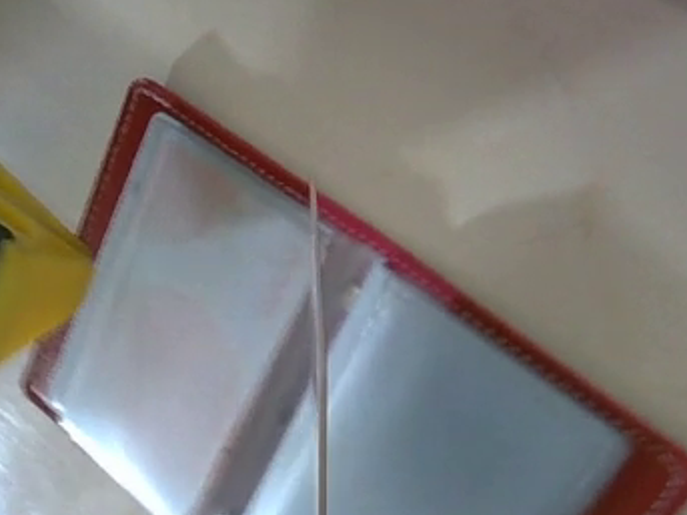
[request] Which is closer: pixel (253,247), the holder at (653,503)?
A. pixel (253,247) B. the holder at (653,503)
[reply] B
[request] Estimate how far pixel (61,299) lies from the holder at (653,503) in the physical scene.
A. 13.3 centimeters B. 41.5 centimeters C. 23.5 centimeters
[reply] A
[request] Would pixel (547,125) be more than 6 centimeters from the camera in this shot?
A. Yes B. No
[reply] A
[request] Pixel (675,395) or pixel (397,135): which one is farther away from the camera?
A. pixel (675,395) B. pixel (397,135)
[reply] B
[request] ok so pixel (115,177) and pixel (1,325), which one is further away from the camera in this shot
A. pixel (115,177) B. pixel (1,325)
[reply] A
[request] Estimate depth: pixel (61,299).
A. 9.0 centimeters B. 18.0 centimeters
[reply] B
